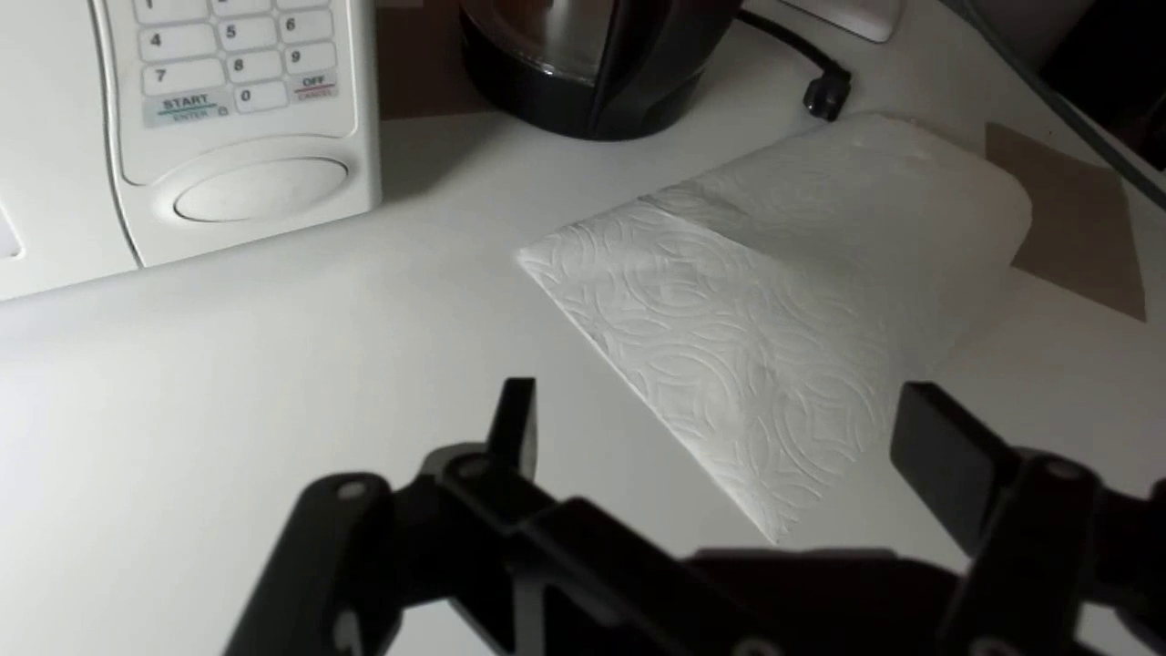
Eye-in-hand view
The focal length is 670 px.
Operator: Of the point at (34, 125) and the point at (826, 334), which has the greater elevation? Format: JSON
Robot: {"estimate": "point at (34, 125)"}
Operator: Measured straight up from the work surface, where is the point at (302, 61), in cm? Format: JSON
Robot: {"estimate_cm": 10.0}
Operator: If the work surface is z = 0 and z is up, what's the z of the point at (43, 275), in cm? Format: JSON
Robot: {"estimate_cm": 2.8}
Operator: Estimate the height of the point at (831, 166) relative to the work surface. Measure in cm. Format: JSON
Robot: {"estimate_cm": 1.9}
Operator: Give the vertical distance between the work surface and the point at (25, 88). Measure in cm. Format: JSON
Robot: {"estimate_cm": 10.4}
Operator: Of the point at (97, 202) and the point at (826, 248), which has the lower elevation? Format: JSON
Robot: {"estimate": "point at (826, 248)"}
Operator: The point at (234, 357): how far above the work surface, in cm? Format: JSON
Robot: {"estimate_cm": 0.0}
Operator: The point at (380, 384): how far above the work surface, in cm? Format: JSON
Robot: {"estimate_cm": 0.0}
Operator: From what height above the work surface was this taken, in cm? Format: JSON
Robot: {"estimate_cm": 25.1}
